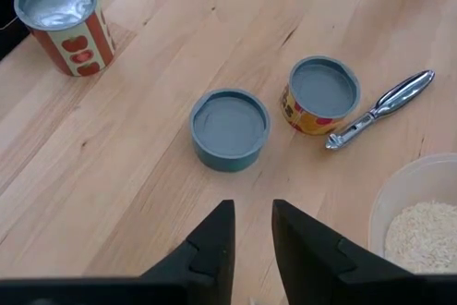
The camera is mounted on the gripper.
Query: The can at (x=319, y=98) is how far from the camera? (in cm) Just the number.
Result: 26.0
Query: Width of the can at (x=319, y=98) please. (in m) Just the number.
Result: 0.070
